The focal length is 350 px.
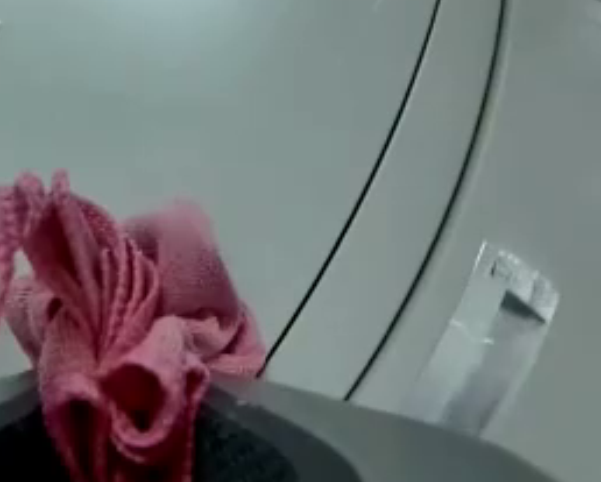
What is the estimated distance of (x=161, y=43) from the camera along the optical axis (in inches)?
5.24

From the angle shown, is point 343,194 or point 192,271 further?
point 343,194

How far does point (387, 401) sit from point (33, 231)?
0.425 ft

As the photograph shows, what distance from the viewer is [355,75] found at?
0.469 feet

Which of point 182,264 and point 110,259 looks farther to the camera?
point 182,264

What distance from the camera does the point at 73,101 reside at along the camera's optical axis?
0.124 m

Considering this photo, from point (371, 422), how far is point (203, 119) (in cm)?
11.4

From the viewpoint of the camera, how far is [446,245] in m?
0.140

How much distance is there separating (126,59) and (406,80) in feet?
0.391

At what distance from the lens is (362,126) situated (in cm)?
14.0

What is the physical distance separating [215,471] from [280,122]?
119mm

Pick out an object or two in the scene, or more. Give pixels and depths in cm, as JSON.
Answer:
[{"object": "pink cloth", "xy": [108, 306], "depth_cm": 8.4}]

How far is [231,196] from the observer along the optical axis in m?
0.130

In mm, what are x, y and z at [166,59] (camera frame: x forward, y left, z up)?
(132, 51, 79)

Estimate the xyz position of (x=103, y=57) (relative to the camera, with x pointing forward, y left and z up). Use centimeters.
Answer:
(12.8, 8.2, 8.5)

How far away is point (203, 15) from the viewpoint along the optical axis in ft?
0.451

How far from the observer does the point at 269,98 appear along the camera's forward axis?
13.7cm

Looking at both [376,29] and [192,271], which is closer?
[192,271]
